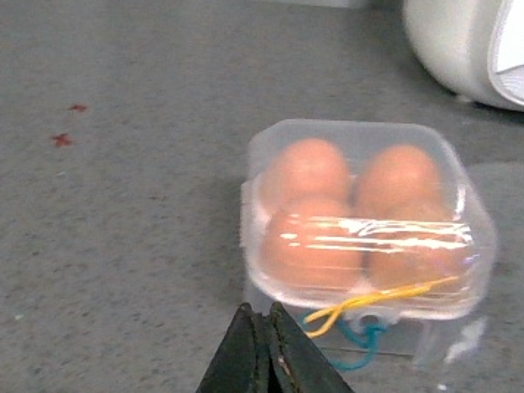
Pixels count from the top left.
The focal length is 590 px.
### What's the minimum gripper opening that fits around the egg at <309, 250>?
0.037 meters

